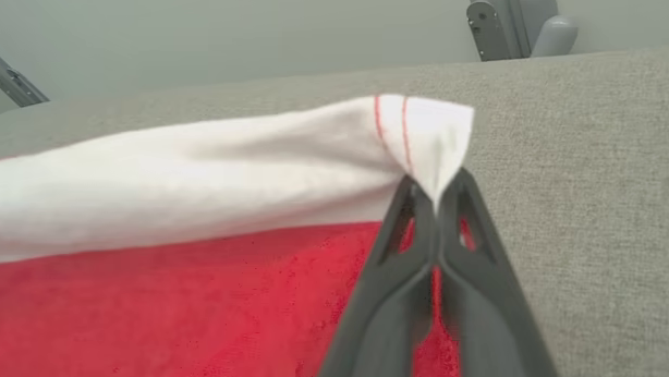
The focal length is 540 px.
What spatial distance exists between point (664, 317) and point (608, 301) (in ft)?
0.06

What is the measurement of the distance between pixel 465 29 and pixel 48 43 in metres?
0.66

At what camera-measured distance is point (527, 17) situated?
1.771 ft

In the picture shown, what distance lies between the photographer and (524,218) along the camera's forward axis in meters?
0.21

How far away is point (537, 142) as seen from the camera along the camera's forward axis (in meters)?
0.23

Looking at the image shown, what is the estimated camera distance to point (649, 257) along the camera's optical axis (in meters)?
0.18

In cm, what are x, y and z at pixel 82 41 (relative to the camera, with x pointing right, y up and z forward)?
(-37.8, 22.2, 84.5)

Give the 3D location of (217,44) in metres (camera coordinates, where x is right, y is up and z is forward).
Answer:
(-0.158, 0.197, 0.742)

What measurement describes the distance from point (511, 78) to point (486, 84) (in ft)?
0.05

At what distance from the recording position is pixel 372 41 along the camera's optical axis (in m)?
0.65

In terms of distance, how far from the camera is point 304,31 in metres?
0.67

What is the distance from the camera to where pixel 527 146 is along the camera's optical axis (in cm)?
23.5

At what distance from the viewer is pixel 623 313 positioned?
17.2 cm

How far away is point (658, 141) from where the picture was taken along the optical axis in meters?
0.21

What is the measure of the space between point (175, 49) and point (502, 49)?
1.521ft

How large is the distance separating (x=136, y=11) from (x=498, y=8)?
486 millimetres

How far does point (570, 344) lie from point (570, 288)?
2.1 cm

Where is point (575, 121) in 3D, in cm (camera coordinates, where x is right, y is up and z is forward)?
(11.1, 3.0, 23.3)
